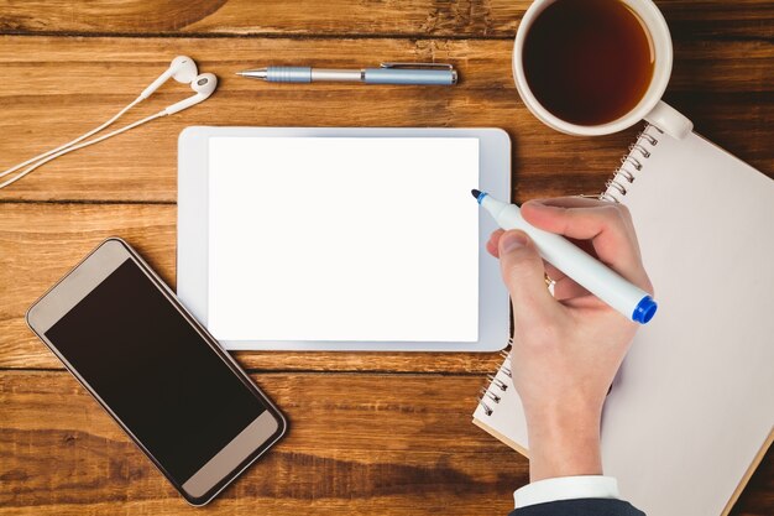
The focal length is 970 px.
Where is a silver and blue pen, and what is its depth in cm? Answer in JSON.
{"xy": [362, 76], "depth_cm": 59.7}
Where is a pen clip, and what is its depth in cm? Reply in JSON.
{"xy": [418, 66], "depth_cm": 60.3}
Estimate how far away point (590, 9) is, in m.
0.57
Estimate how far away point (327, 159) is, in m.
0.60
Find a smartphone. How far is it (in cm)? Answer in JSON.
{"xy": [156, 371], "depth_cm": 60.2}
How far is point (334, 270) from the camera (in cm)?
60.5
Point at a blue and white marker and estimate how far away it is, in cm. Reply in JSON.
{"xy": [575, 261], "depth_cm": 51.3}
